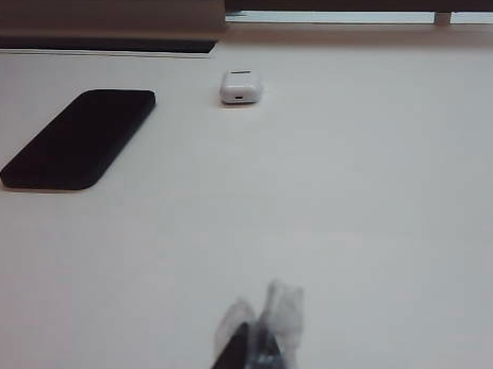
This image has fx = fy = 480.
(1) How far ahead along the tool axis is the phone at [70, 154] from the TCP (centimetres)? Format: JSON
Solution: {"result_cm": 28.6}
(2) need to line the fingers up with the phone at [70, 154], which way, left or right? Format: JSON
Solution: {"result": "left"}
